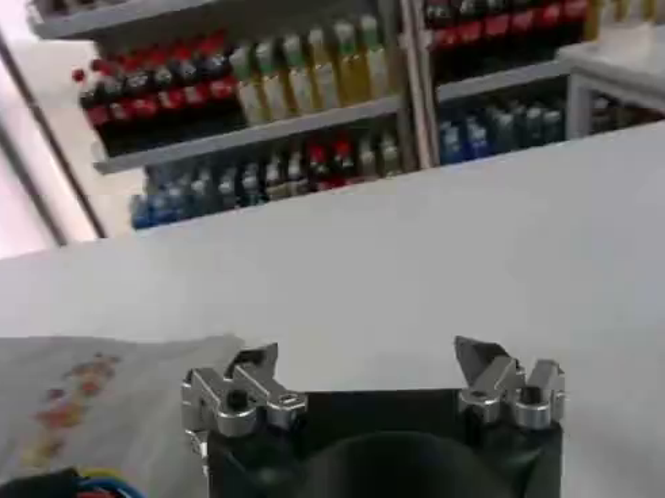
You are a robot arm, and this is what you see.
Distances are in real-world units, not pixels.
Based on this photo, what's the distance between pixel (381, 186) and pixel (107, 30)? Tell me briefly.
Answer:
Estimated: 1.345 m.
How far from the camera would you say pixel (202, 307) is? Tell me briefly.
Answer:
Looks like 0.411 m.
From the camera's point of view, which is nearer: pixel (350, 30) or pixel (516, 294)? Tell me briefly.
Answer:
Should be pixel (516, 294).
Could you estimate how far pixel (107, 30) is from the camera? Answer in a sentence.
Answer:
It's 1.466 m away.
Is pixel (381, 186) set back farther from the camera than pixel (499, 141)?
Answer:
No.
